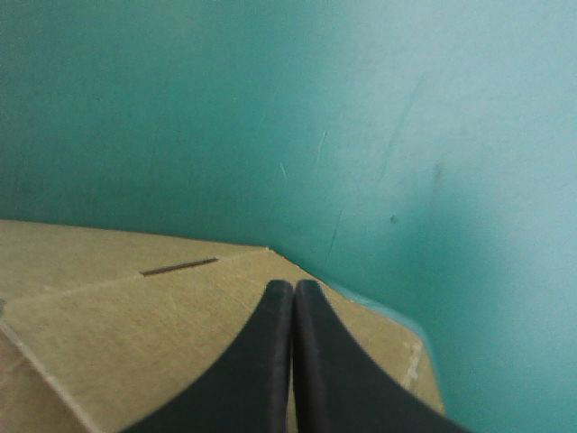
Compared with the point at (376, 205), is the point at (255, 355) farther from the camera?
Nope.
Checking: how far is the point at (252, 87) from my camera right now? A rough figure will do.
297mm.
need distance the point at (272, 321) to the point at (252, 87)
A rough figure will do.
226mm.
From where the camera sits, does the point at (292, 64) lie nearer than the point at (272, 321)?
Nope.
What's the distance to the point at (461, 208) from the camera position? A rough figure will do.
256mm.
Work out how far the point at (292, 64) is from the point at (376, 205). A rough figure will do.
105mm.
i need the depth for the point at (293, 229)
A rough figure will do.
289mm.
